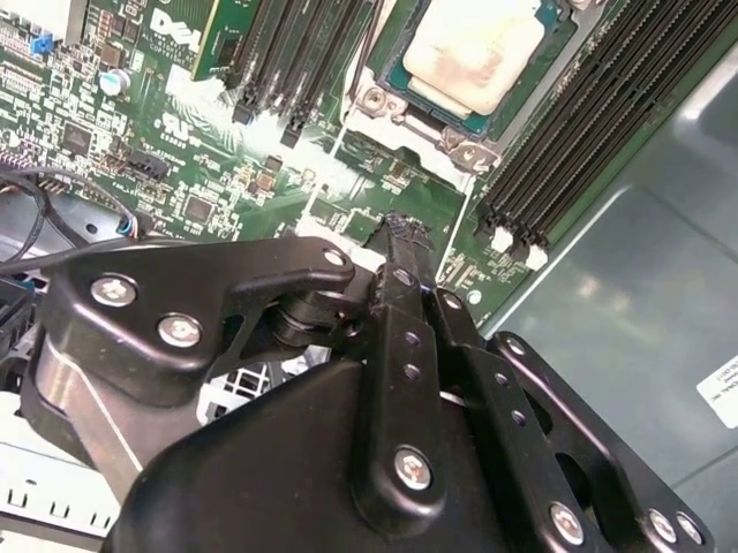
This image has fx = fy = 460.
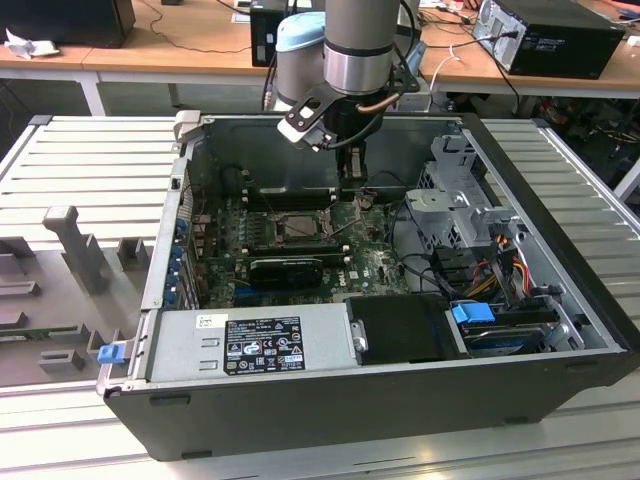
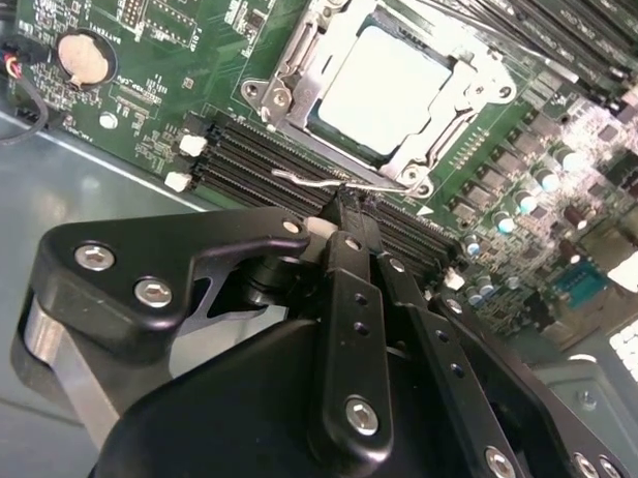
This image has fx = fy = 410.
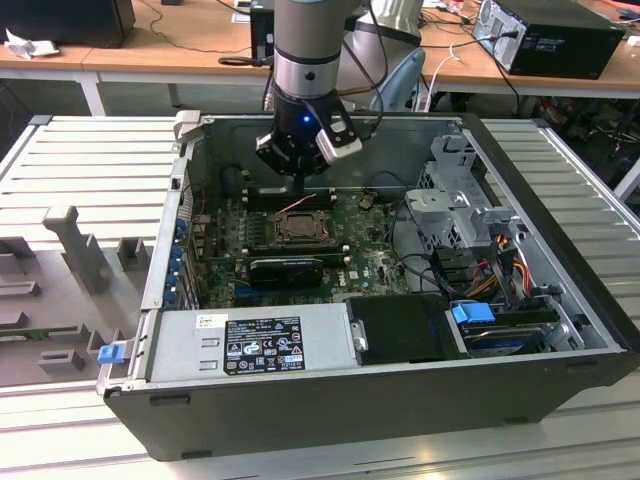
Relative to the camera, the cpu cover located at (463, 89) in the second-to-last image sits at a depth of 16.9 centimeters.
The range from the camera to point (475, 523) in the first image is 6.7 centimeters.
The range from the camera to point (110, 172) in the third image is 19.5 centimeters.
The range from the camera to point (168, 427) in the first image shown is 6.6 centimeters.
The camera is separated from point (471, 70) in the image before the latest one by 16.5 centimeters.
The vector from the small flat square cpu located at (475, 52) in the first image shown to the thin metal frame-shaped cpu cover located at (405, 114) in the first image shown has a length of 3.5 centimeters.
